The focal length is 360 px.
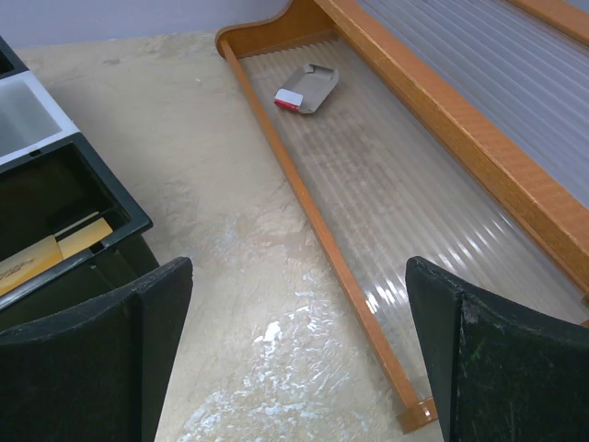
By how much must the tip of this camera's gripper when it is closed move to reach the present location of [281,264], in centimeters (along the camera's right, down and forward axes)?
(-1.5, 1.6, 14.8)

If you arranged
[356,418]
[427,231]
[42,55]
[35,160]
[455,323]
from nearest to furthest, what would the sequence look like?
[455,323] < [356,418] < [35,160] < [427,231] < [42,55]

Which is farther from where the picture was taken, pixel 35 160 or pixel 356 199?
pixel 356 199

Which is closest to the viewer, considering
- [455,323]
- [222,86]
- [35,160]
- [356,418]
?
[455,323]

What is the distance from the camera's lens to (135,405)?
0.099 metres

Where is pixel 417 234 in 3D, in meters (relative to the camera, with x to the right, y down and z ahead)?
(0.102, 0.007, 0.315)

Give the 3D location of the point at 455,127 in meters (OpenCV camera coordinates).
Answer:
(0.071, -0.045, 0.164)

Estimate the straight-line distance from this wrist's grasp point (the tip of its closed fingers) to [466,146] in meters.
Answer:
0.093

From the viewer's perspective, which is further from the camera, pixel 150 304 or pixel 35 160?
pixel 35 160

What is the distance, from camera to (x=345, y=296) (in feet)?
0.921

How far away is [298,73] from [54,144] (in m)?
0.281

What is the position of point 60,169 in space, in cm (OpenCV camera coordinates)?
(-18.8, -4.4, 27.9)

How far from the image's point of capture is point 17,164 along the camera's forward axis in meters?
0.257

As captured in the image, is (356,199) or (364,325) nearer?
(364,325)

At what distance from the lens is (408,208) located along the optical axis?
1.090ft

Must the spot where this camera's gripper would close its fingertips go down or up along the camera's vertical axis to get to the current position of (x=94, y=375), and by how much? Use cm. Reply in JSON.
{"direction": "down", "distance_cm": 1.7}

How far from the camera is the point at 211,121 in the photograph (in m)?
0.411

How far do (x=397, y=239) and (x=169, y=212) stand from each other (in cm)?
20.6

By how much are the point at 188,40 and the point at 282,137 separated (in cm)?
26.2

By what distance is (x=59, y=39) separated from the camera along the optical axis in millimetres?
520

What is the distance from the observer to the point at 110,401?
8.7cm

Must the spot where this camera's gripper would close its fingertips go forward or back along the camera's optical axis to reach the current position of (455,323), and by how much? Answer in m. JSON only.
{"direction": "back", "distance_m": 0.046}

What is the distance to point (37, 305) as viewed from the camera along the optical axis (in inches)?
8.13

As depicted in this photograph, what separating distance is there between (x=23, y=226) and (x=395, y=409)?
31.2cm

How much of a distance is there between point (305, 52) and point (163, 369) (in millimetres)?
474

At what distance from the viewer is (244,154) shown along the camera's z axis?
37.7cm

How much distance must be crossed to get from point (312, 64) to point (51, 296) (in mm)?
374
